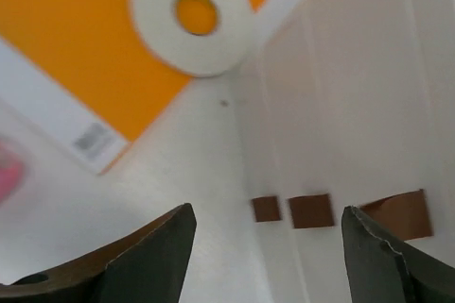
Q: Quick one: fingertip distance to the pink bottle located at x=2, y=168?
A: roughly 208 mm
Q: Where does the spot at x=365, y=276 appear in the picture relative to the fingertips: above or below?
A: below
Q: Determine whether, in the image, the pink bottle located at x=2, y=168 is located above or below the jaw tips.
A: above
